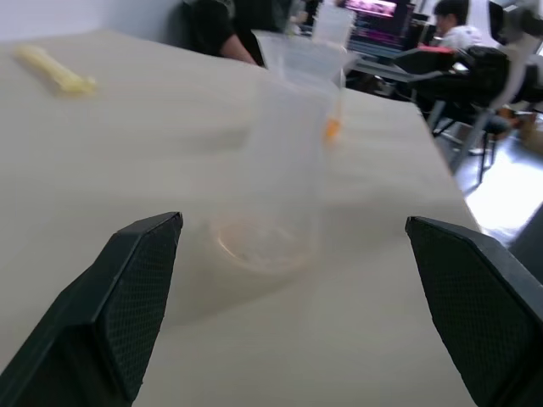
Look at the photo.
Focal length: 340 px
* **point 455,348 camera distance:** 7 centimeters
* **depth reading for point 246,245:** 24 centimeters
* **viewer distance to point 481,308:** 7 centimeters
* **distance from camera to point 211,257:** 22 centimeters
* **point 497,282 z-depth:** 6 centimeters
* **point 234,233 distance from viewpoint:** 25 centimeters
